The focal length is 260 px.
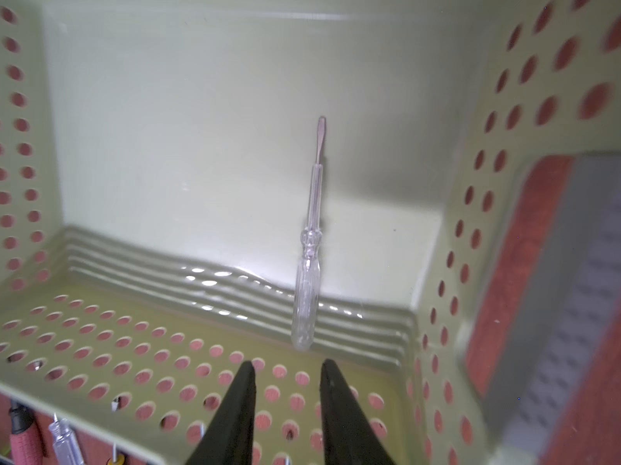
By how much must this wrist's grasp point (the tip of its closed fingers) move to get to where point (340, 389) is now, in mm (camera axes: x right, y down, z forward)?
(15, -6, -16)

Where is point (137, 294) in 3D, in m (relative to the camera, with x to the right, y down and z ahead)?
(-0.136, 0.046, 0.197)

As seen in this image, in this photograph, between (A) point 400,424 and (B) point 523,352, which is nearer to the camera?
(B) point 523,352

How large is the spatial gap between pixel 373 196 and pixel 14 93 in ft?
0.759

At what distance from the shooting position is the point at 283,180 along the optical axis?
0.506 ft

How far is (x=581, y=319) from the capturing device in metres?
0.070

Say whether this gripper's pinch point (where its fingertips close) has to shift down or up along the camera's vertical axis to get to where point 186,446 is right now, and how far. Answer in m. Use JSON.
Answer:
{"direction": "down", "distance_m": 0.047}

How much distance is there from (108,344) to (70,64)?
174 mm

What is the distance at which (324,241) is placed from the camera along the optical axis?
15.9 centimetres

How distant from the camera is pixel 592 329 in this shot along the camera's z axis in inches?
2.78

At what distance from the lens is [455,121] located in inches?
5.24

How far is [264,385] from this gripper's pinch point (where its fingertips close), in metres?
0.074

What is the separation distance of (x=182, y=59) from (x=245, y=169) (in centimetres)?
6.9

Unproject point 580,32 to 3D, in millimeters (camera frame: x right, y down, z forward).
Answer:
(75, -52, 78)

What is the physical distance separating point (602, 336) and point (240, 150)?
0.520ft

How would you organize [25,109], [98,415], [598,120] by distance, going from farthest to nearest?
1. [25,109]
2. [98,415]
3. [598,120]

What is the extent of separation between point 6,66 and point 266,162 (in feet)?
0.558

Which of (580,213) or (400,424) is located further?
(400,424)

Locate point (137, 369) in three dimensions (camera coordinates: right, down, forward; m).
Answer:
(-0.105, 0.077, 0.152)

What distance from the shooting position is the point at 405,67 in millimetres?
130

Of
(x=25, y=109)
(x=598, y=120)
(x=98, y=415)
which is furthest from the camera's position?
(x=25, y=109)

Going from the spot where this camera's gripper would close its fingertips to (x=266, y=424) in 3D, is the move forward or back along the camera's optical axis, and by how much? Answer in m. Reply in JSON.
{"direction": "forward", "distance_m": 0.041}

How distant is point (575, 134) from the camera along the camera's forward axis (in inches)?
2.96

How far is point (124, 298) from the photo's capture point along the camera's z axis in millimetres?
199

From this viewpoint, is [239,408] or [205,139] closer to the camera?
[239,408]

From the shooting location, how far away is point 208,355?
0.168 meters

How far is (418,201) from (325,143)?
0.058m
